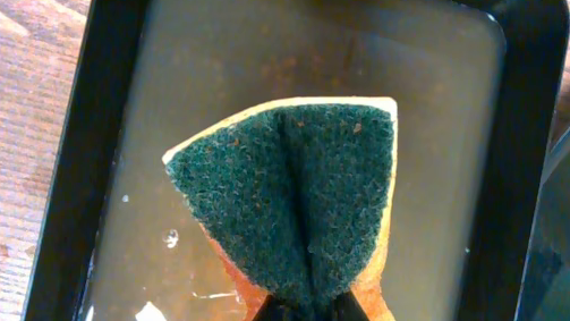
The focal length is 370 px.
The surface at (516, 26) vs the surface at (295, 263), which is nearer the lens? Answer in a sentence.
The surface at (295, 263) is closer.
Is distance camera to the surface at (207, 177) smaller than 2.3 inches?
Nope.
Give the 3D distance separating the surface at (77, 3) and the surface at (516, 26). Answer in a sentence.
I'd say 8.1 inches.
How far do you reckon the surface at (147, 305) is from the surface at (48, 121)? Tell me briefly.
Roughly 3.6 inches in a straight line.
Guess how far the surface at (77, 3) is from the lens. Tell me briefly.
Roughly 6.7 inches.
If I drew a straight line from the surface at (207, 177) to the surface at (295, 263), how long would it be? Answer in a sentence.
It's about 1.0 inches.
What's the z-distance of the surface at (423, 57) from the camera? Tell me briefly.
Looks like 7.1 inches.
